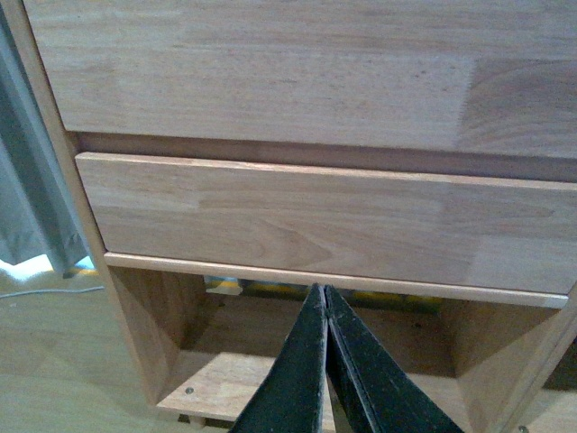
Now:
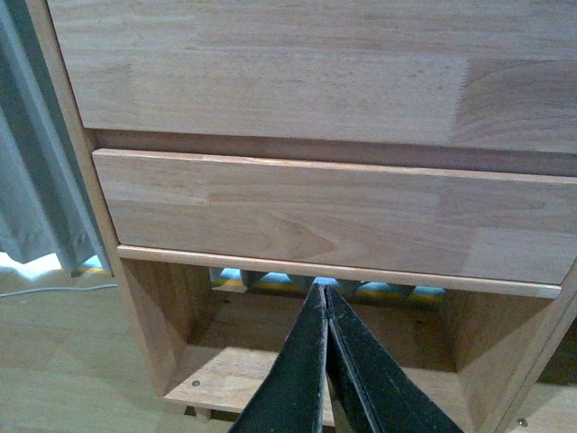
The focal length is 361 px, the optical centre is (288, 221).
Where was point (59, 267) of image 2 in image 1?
[50, 268]
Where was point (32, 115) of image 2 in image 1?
[19, 114]
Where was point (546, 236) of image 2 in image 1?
[554, 245]
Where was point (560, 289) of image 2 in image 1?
[567, 299]
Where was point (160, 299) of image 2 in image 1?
[152, 306]
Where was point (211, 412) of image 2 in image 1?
[205, 420]
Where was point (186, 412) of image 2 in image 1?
[179, 419]
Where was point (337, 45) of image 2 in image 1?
[335, 43]
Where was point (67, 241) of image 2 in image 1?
[58, 242]
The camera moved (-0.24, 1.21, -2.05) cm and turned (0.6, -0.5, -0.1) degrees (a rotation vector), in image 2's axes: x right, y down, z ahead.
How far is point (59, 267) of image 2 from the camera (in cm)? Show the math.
Same point in image 1: (50, 268)
Lens distortion: small
Corrected for the turn = (50, 268) rotated by (-0.6, 0.5, 0.1) degrees = (54, 271)
Parallax in x = 54 - 59 = -5 px, too small to triangulate
Depth ≈ 117.0 cm
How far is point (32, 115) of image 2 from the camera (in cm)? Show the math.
Same point in image 1: (19, 114)
Lens distortion: small
Corrected for the turn = (19, 114) rotated by (-0.6, 0.5, 0.1) degrees = (25, 118)
Parallax in x = 25 - 32 = -7 px, too small to triangulate
Depth ≈ 88.4 cm
